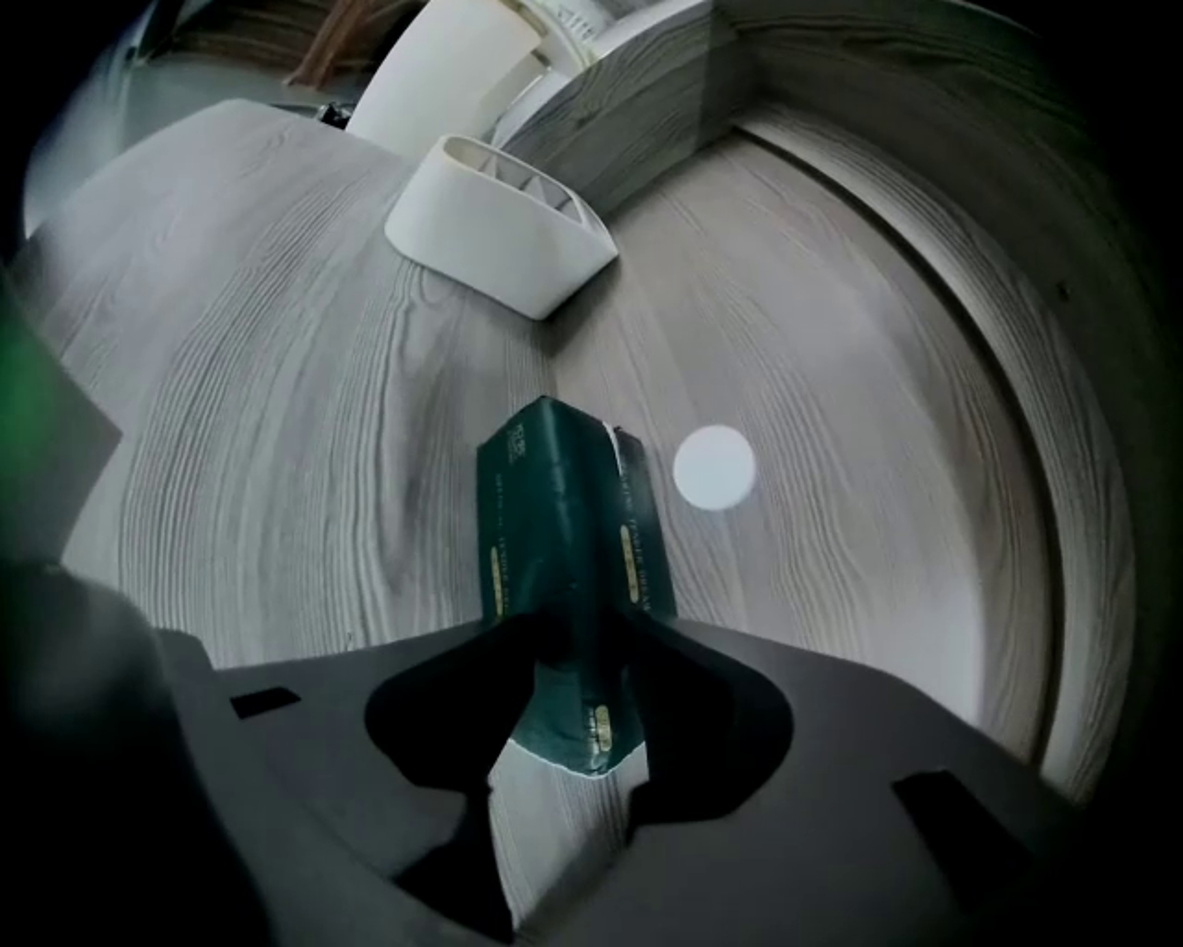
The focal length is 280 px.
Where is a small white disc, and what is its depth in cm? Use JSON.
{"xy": [716, 467], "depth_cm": 14.8}
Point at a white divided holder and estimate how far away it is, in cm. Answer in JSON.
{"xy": [503, 222], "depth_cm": 16.0}
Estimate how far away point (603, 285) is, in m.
0.22
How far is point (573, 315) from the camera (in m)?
0.24
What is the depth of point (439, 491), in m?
0.14
